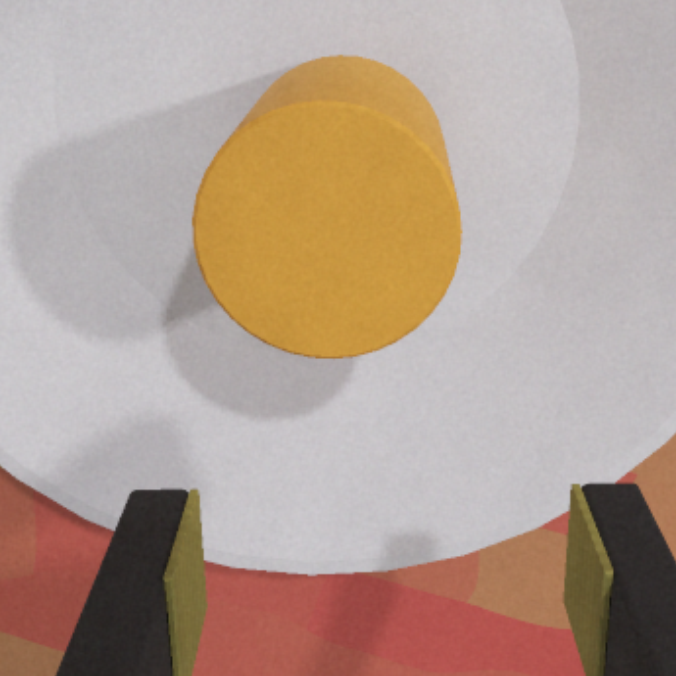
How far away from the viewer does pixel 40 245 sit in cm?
18.9

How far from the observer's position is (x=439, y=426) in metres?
0.20

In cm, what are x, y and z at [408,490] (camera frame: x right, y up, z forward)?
(1.4, -2.9, 19.4)

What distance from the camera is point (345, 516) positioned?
0.641 feet

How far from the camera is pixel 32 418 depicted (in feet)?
0.62

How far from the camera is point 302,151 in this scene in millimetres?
133

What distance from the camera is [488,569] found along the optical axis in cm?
22.2

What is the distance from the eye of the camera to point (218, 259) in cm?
13.9

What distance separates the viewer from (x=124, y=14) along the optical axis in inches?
6.91
